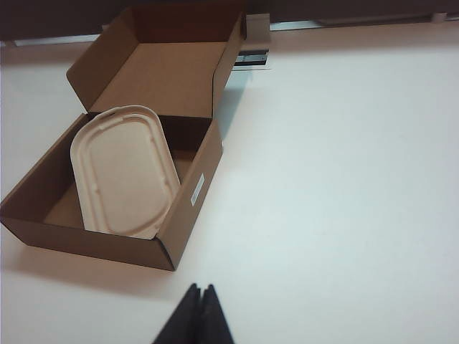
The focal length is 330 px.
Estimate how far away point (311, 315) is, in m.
0.296
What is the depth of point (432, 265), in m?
0.311
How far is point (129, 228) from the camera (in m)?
0.371
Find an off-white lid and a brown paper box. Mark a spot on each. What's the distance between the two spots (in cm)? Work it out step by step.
Off-white lid: pixel (125, 172), depth ≈ 40.7 cm
Brown paper box: pixel (183, 208), depth ≈ 34.3 cm
Offset in the image plane ≈ 9.0 cm
Depth offset = 40.7 - 34.3 = 6.4 cm
Total distance = √(offset in the image plane² + depth offset²) = √(9.0² + 6.4²) = 11.0 cm
